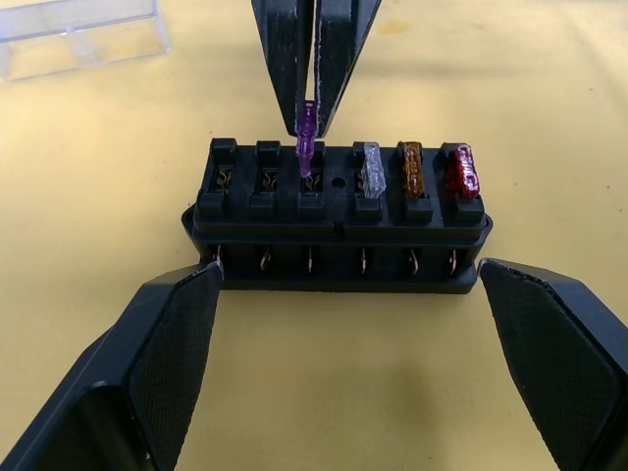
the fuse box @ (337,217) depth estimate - 12.3 centimetres
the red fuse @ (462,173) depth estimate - 12.2 centimetres
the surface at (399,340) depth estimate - 12.6 centimetres
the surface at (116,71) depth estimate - 22.0 centimetres
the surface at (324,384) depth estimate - 11.8 centimetres
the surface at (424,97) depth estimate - 19.4 centimetres
